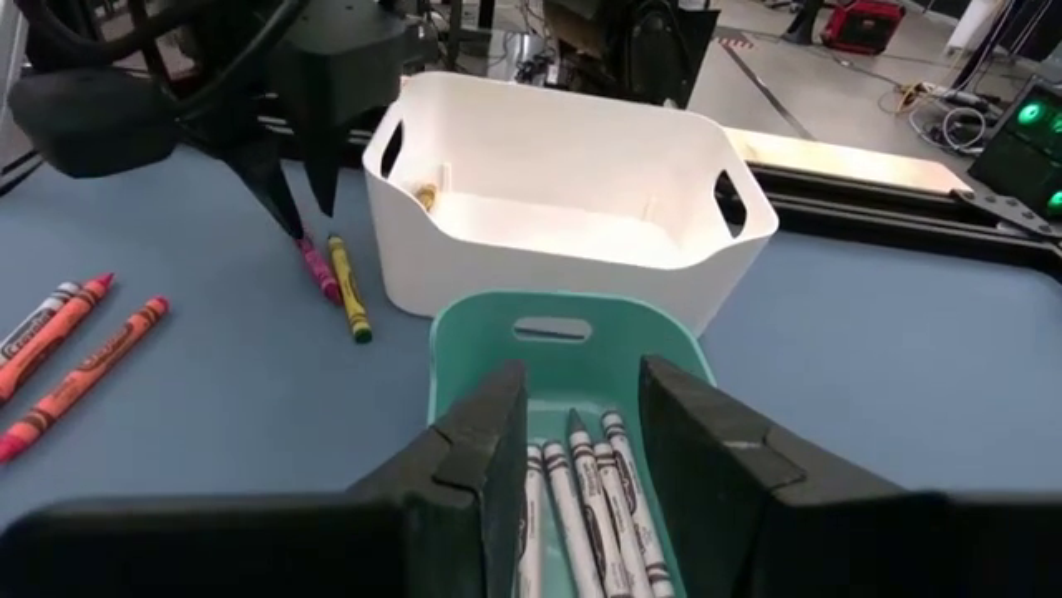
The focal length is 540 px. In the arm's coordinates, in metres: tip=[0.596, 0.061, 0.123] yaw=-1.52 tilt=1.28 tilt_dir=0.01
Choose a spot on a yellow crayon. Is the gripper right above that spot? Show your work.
Yellow crayon: pixel (341, 263)
Where the gripper would land: below the image
Offset right in the image ≈ -0.100 m
Offset up in the image ≈ 0.168 m
Image right, in the arm's axes = (cos(yaw), sin(yaw)) = (cos(-1.52), sin(-1.52)) = (0.051, -0.999)
Image up, in the arm's axes = (-sin(yaw), cos(yaw)) = (0.999, 0.051)
Move = offset right * image right + offset up * image up = -0.100 * (0.051, -0.999) + 0.168 * (0.999, 0.051) = (0.163, 0.108) m
Goal = tip + move = (0.596, 0.061) + (0.163, 0.108) = (0.759, 0.169) m
Length of the move = sqrt(0.163^2 + 0.108^2) = 0.196 m
Lined up (within 0.02 m)? 0.196 >= 0.02, so no
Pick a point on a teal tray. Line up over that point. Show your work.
Teal tray: pixel (581, 339)
Where the gripper would land: below the image
Offset right in the image ≈ 0.023 m
Offset up in the image ≈ 0.099 m
Image right, in the arm's axes = (cos(yaw), sin(yaw)) = (cos(-1.52), sin(-1.52)) = (0.051, -0.999)
Image up, in the arm's axes = (-sin(yaw), cos(yaw)) = (0.999, 0.051)
Move = offset right * image right + offset up * image up = 0.023 * (0.051, -0.999) + 0.099 * (0.999, 0.051) = (0.100, -0.018) m
Goal = tip + move = (0.596, 0.061) + (0.100, -0.018) = (0.696, 0.043) m
Length of the move = sqrt(0.100^2 + (-0.018)^2) = 0.102 m
Already lined up (within 0.02 m)? 0.102 >= 0.02, so no
